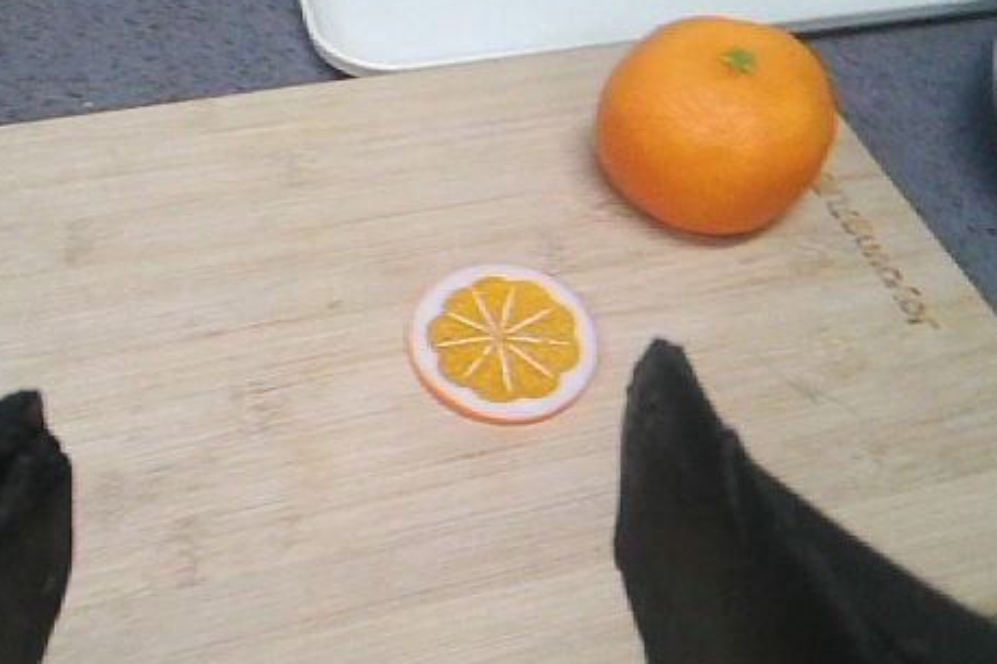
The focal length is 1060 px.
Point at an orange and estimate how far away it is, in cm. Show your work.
Pixel: (719, 109)
Edge pixels: (599, 102), (827, 147)
Span in the image = sqrt((827 - 599)^2 + (147 - 102)^2) = 232 px
Physical span: about 7.1 cm
Depth = focal length * physical span / span in the image = 1060 * 7.1 / 232 = 32.4 cm
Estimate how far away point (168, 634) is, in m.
0.266
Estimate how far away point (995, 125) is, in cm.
42.2
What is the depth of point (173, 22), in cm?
45.0
